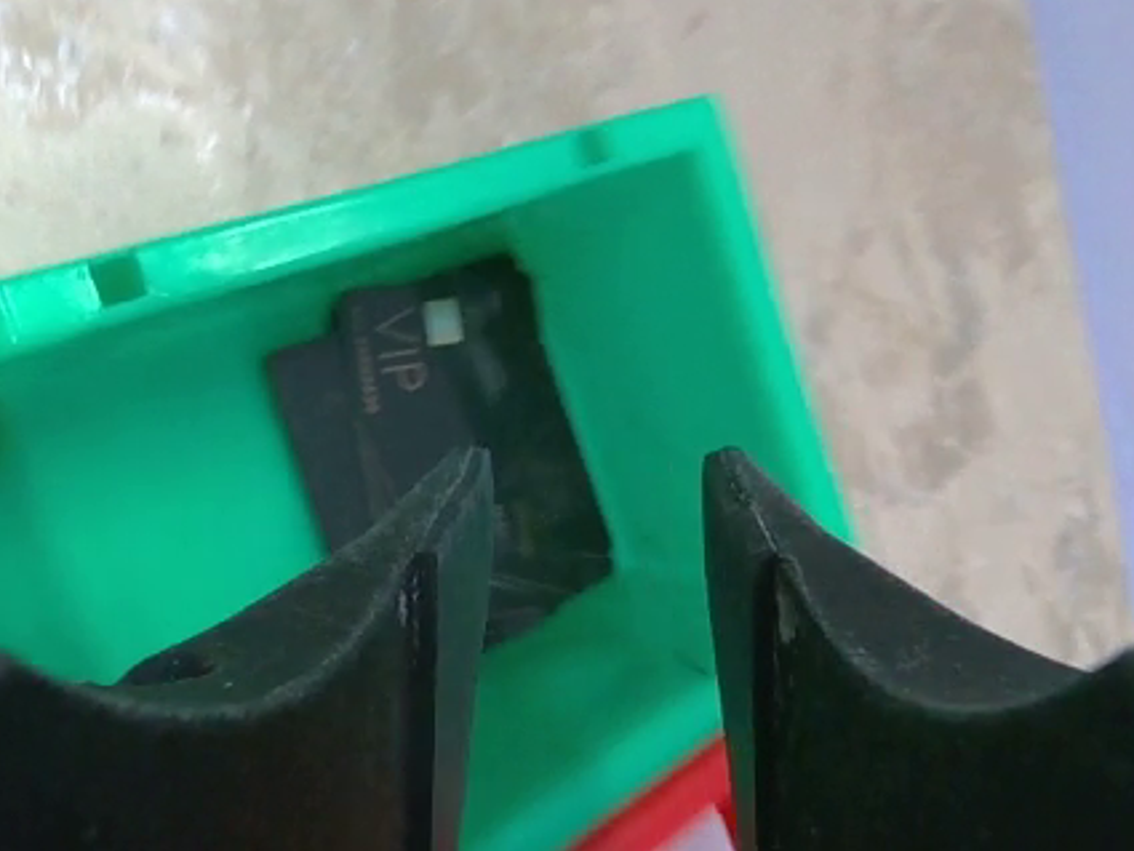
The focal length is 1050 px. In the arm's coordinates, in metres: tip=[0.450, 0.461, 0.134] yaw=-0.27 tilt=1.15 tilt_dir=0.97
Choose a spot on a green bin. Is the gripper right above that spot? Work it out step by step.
Green bin: pixel (44, 470)
Where the gripper would land: (320, 487)
Offset right in the image ≈ -0.057 m
Offset up in the image ≈ 0.003 m
Image right, in the arm's axes = (cos(yaw), sin(yaw)) = (cos(-0.27), sin(-0.27)) = (0.964, -0.267)
Image up, in the arm's axes = (-sin(yaw), cos(yaw)) = (0.267, 0.964)
Move = offset right · image right + offset up · image up = -0.057 · (0.964, -0.267) + 0.003 · (0.267, 0.964) = (-0.054, 0.018) m
Goal = tip + move = (0.450, 0.461) + (-0.054, 0.018) = (0.396, 0.479) m
Distance to move = √((-0.054)² + 0.018²) = 0.057 m
Lined up (within 0.02 m)? 0.057 ≥ 0.02, so no
